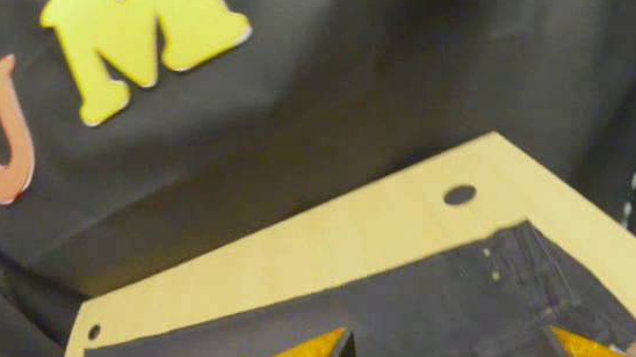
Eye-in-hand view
How far away does the jeans at pixel (x=441, y=336) sit from the point where this was shot? (in centimeters) Tell me briefly.
=> Approximately 32 cm.
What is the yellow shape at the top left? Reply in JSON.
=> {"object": "letter M"}
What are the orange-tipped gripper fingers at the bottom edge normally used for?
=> They are used for grasping and holding objects.
What's the depth to the spot at (x=252, y=228)? (in centimeters) Tell me briefly.
=> 76 cm or so.
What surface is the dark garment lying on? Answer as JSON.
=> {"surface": "light wooden table"}
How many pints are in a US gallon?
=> There are 8 pints in a US gallon.
